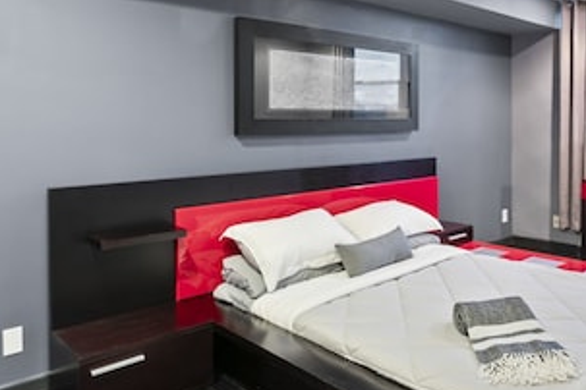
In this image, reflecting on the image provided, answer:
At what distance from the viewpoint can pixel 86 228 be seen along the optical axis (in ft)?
9.86

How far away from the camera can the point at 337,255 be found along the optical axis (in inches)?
127

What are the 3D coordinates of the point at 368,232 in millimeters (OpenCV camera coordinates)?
(513, 239, 3467)

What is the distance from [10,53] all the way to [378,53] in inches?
91.8

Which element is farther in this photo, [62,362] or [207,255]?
[207,255]

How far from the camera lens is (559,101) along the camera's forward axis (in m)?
4.74

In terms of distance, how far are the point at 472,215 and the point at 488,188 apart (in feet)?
1.18

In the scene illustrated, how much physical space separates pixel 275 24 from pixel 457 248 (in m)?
1.97

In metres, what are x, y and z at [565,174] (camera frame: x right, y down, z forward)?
(2.64, -0.18, 4.70)

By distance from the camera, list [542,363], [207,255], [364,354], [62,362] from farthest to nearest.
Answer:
[207,255]
[62,362]
[364,354]
[542,363]

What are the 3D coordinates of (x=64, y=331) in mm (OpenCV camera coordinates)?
(-1024, 620, 2916)

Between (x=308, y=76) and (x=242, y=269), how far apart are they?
4.51 ft

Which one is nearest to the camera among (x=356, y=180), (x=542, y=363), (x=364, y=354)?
(x=542, y=363)

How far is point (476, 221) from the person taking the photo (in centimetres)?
505

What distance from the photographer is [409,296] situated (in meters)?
2.72

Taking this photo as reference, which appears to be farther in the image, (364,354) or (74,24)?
(74,24)

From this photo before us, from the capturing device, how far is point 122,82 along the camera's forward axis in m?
3.07

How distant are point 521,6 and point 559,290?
2761 mm

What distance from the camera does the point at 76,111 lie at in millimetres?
2955

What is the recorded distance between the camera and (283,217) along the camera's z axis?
352 cm

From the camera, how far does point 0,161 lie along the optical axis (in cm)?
281

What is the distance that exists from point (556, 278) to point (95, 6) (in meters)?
2.88

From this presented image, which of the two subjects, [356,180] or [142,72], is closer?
[142,72]
